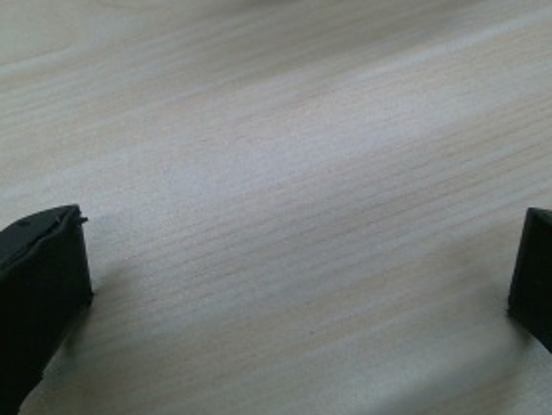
From the viewpoint of this photo, the surface at (363, 262) is 10.2 cm away.
Between the surface at (531, 44) and the surface at (218, 348), the one more in the foreground is the surface at (218, 348).
The segment joining the surface at (363, 262) and the surface at (461, 146) has a length of 4.3 cm.
